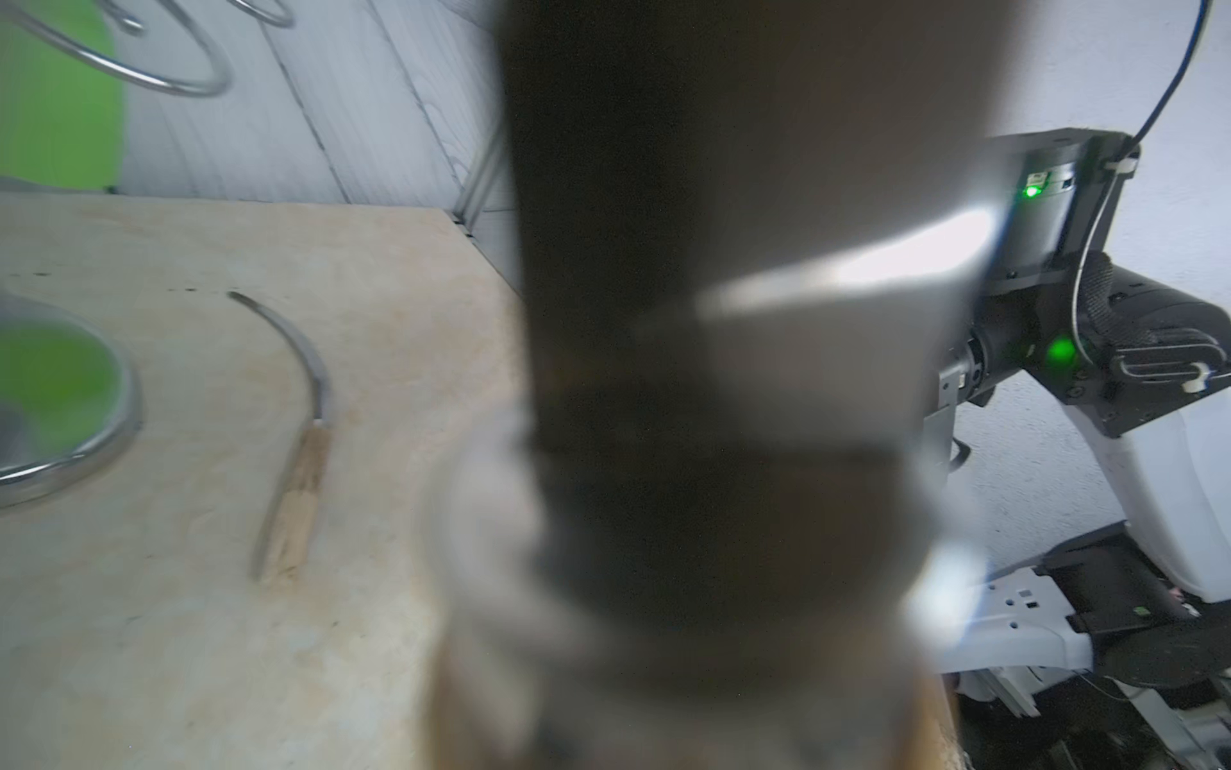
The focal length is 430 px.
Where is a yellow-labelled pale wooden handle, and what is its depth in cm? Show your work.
Location: (292, 520)
Endpoints: (278, 577), (315, 423)
Size in pixels = sqrt((315 - 278)^2 + (577 - 423)^2) = 158 px
True size: about 12.4 cm
Distance from the camera = focal length * true size / size in pixels = 430 * 12.4 / 158 = 33.7 cm
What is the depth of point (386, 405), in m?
0.439
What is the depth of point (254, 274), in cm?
42.8
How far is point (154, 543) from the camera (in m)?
0.276
